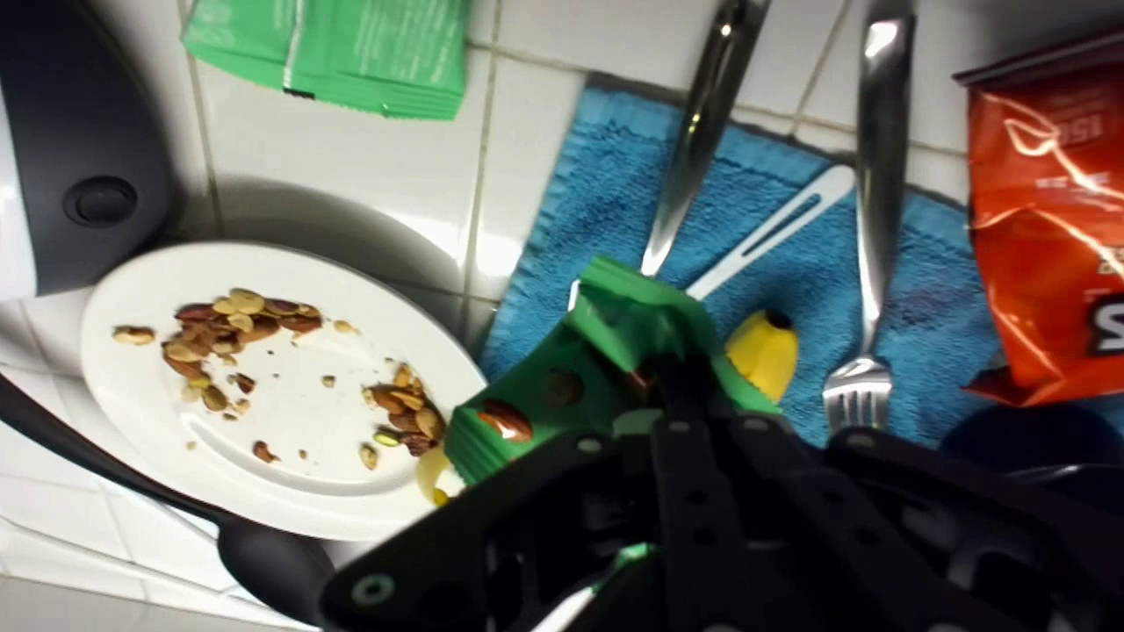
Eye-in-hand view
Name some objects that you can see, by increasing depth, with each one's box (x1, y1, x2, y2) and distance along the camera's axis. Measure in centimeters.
red snack bag: [956, 33, 1124, 406]; 19.8 cm
white plastic stirrer: [686, 165, 854, 300]; 23.6 cm
black kitchen appliance: [0, 0, 173, 301]; 23.7 cm
yellow toy banana: [725, 310, 798, 403]; 25.9 cm
blue towel: [481, 88, 999, 447]; 27.2 cm
silver fork: [822, 11, 915, 434]; 29.5 cm
white plate: [82, 242, 485, 540]; 37.3 cm
black spoon: [0, 376, 334, 627]; 42.1 cm

